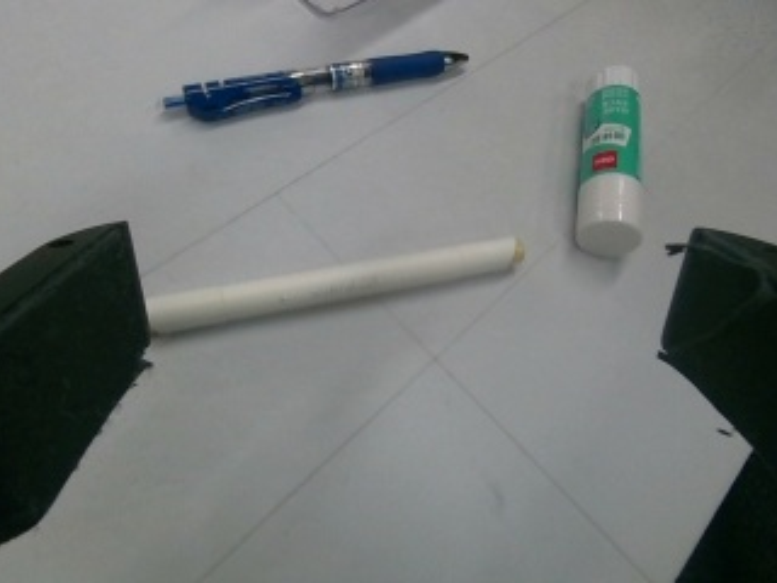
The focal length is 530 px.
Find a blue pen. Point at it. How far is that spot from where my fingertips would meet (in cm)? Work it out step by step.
Where the fingertips would meet: pixel (392, 268), depth ≈ 10.8 cm
Blue pen: pixel (217, 100), depth ≈ 22.2 cm
Forward = object depth - fingertip depth = 22.2 - 10.8 = 11.4 cm
Right of the fingertips ≈ -6.9 cm
Down from the fingertips ≈ -7.6 cm
Straight-line distance = √(forward² + right² + down²) = √(11.4² + (-6.9)² + (-7.6)²) = 15.3 cm
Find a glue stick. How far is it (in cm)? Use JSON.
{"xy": [610, 195], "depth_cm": 21.5}
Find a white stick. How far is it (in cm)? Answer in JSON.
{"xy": [207, 307], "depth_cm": 18.1}
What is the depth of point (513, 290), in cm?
21.5
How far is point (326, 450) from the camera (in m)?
0.174
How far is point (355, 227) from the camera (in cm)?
21.5
